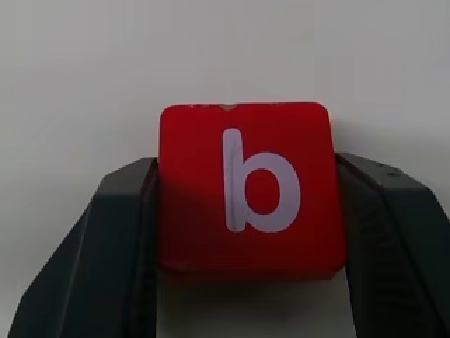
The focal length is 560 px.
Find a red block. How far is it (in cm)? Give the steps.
Pixel: (250, 211)
Edges: (252, 104), (252, 279)
Size in the image = 279 - 104 = 175 px
Physical size ~ 3.0 cm
Distance = focal length * physical size / size in the image = 560 * 3.0 / 175 = 9.6 cm
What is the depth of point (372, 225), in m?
0.078
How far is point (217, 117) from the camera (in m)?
0.099
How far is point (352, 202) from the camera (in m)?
0.086
